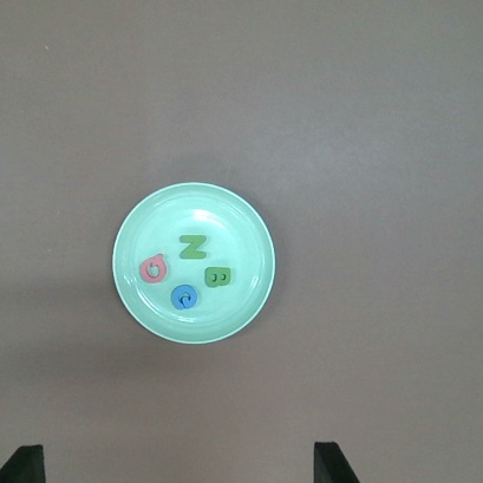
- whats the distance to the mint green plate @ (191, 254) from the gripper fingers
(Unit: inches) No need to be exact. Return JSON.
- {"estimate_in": 17}
